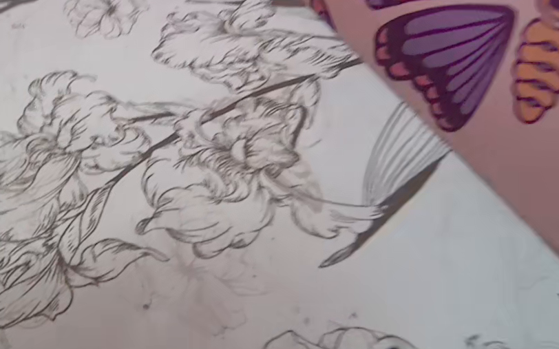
What distance is the spot at pixel (530, 38) from the camera at? Answer in a sentence.
=> I'd say 0.289 metres.
What distance is the spot at pixel (412, 338) from the camera at? Answer in a sentence.
=> I'd say 0.213 metres.
What distance is the spot at pixel (352, 318) from the camera at? Answer in a sentence.
=> I'd say 0.211 metres.
